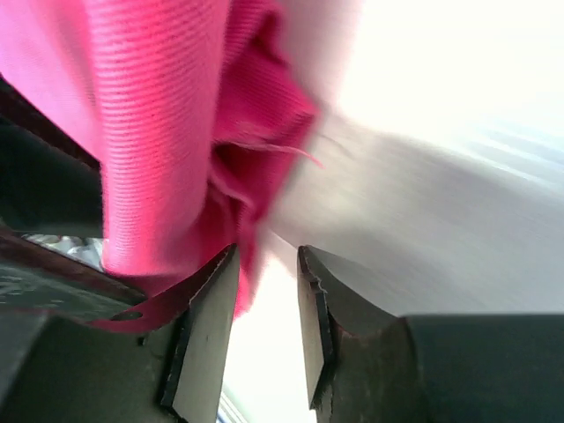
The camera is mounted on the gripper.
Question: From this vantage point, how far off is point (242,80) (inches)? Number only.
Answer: 4.5

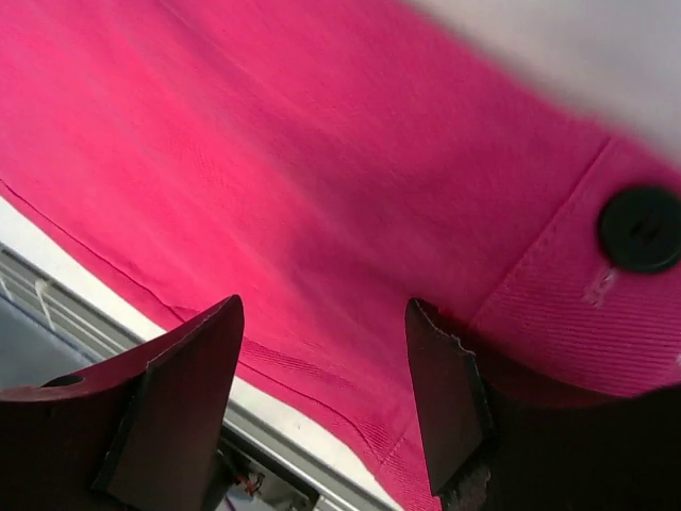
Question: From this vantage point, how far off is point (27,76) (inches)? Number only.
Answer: 7.9

